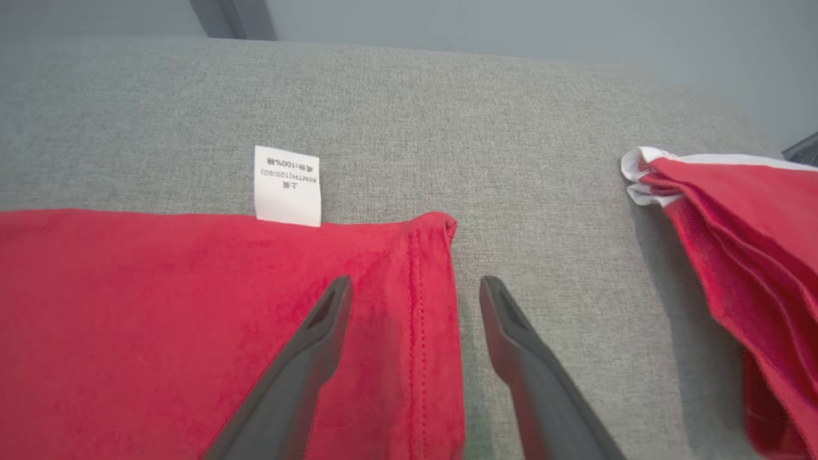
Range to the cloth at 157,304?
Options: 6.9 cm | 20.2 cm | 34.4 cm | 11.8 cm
11.8 cm
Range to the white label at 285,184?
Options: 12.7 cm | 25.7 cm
12.7 cm
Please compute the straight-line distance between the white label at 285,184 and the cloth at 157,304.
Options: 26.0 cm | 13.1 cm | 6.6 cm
6.6 cm
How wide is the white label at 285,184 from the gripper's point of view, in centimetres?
2.5 cm
